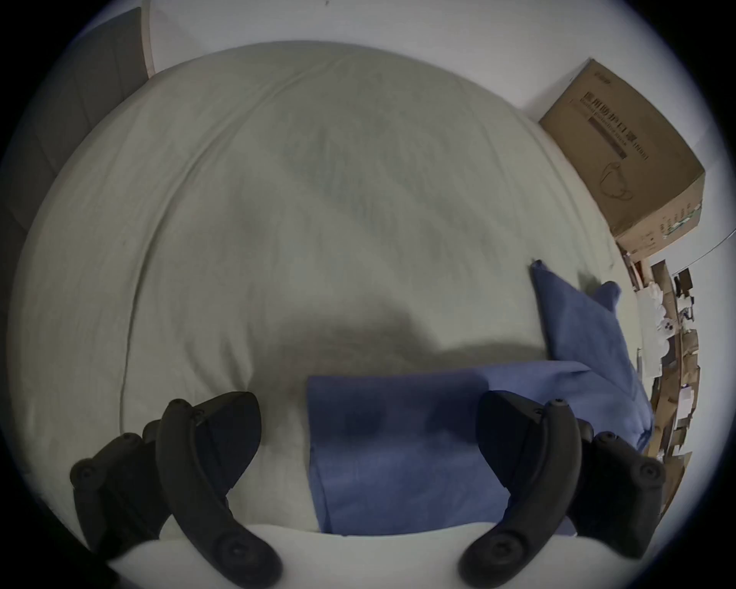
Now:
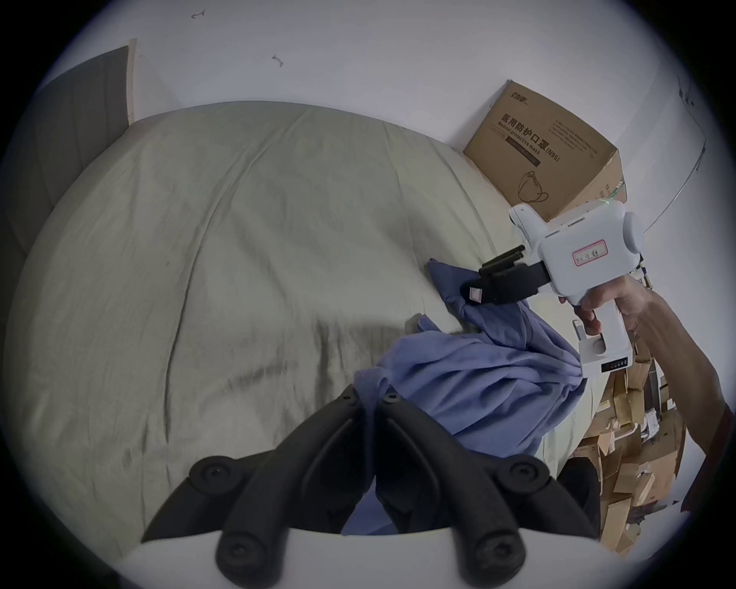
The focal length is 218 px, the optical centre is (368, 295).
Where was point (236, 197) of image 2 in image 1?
[244, 130]
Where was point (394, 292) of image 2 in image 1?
[501, 318]
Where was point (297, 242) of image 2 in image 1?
[338, 205]
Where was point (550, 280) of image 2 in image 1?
moved
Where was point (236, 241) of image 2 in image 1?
[225, 200]
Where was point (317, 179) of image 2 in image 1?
[377, 112]
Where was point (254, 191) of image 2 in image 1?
[274, 122]
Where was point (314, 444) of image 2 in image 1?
on the gripper
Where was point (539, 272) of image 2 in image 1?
moved
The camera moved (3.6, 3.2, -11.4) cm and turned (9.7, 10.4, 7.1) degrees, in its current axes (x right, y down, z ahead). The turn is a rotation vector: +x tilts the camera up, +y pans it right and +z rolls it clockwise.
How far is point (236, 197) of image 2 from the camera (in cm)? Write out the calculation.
Match in image 1: (244, 130)
Lens distortion: too large to triangulate
Depth by eye ~ 24.0 cm
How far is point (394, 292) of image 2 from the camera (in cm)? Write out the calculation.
Match in image 1: (501, 318)
Lens distortion: too large to triangulate
Depth by eye ~ 24.9 cm
